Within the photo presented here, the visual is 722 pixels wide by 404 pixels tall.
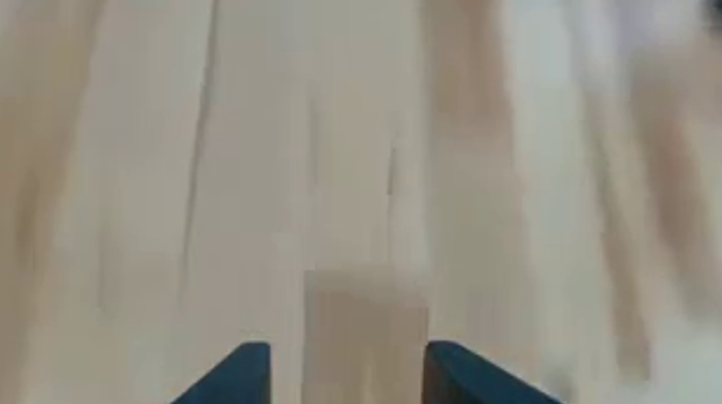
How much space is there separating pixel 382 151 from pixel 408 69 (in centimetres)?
4.7

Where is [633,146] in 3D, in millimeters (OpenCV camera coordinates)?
(119, -24, 350)

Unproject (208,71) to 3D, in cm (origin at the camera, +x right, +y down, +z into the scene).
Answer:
(-6.1, -5.1, 30.0)

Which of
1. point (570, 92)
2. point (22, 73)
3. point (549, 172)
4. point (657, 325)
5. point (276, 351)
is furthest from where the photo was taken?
point (570, 92)

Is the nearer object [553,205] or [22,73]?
[22,73]

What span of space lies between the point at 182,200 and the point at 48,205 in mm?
46

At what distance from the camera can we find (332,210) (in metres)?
0.284

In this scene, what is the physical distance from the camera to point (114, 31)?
0.972ft

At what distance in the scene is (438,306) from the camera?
0.906 ft

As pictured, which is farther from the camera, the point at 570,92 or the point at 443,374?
the point at 570,92

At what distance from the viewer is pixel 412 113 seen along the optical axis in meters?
0.321

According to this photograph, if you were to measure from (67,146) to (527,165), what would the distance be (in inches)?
7.22

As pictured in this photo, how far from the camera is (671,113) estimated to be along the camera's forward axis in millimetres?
369

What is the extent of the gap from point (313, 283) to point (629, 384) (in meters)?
0.121

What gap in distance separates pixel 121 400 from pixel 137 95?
0.119 metres

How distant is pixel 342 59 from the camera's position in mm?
325

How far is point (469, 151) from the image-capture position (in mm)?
320

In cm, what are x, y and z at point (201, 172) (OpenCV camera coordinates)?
(-5.9, -1.1, 27.5)

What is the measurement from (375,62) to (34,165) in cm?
14.8

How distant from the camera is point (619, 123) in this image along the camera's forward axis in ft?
1.167

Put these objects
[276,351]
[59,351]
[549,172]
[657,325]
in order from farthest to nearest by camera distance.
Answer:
[549,172] → [657,325] → [276,351] → [59,351]

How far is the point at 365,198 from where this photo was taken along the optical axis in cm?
29.1

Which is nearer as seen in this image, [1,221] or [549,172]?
[1,221]
